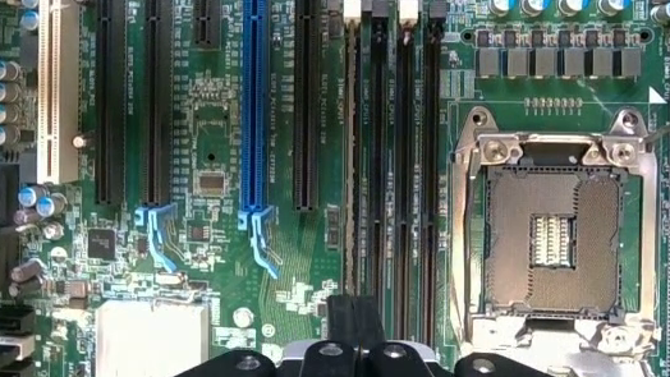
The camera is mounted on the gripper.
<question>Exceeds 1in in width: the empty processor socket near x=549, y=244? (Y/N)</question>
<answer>Y</answer>
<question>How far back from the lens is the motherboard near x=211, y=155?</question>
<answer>~20.8cm</answer>
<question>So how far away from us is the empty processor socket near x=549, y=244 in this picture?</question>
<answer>~19.5cm</answer>
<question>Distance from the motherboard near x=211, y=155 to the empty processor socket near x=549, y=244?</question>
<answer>~13.8cm</answer>
